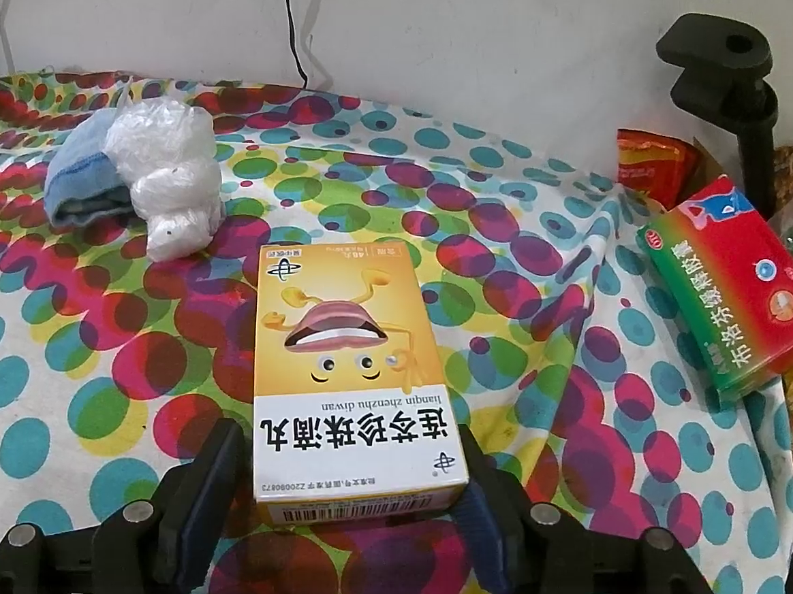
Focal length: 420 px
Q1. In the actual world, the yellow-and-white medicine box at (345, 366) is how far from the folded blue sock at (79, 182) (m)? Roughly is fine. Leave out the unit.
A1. 0.16

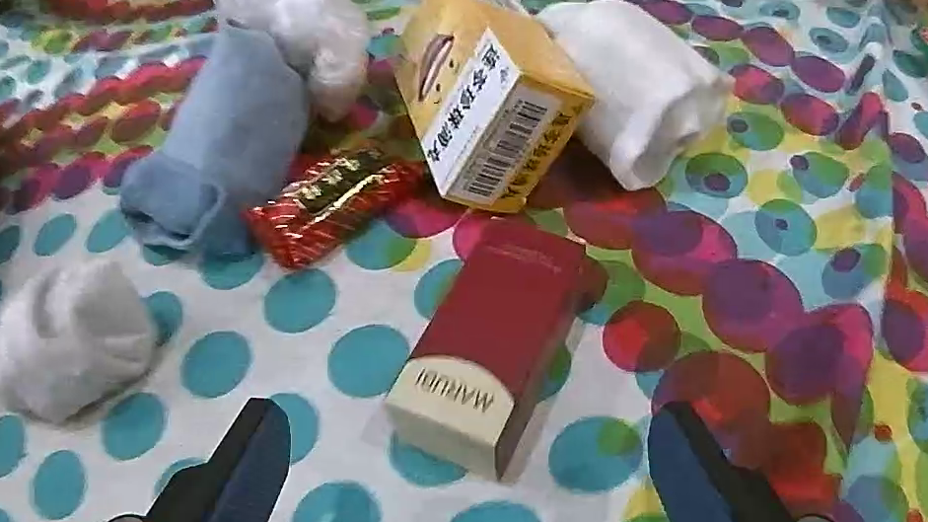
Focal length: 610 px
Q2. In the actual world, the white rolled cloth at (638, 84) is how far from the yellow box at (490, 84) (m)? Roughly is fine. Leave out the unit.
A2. 0.05

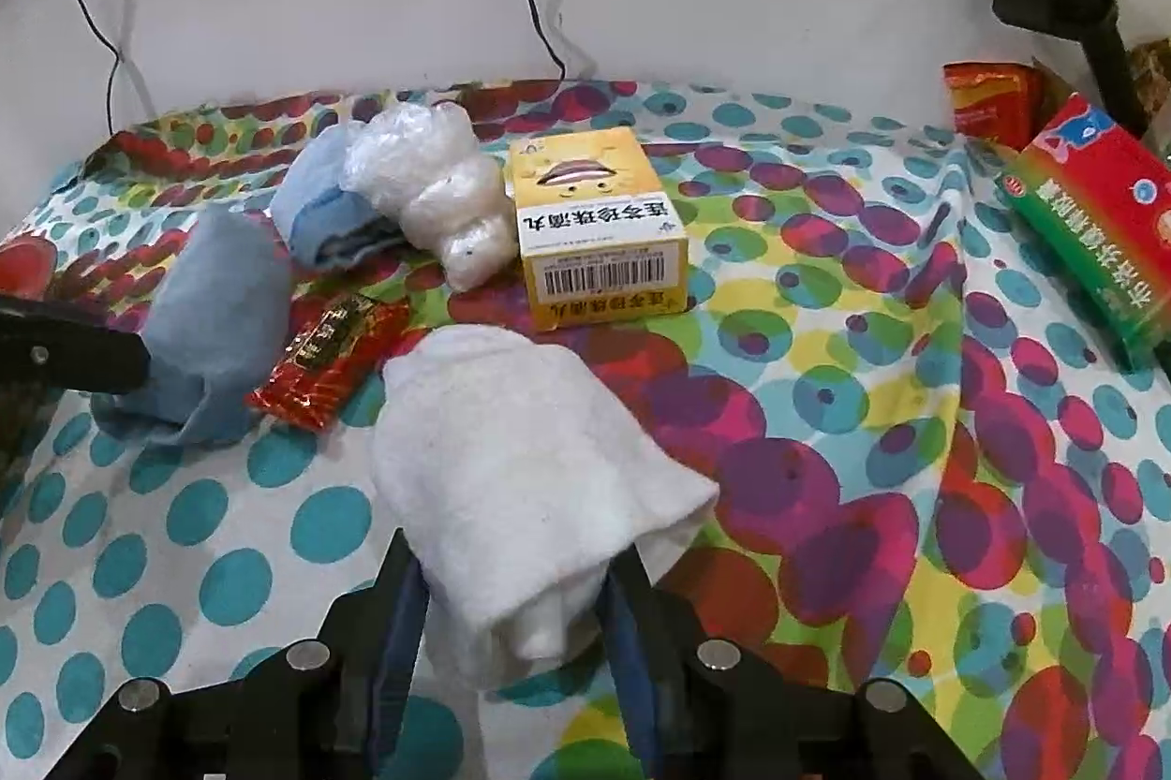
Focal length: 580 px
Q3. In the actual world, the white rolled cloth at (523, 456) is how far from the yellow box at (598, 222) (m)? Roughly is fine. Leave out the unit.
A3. 0.09

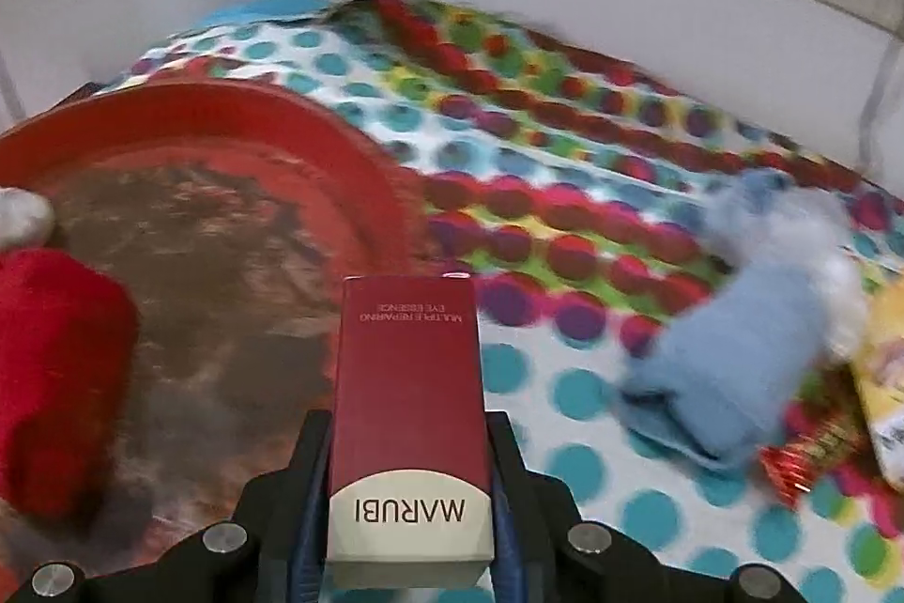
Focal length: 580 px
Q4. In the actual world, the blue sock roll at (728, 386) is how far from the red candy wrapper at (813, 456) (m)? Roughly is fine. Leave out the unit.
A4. 0.05

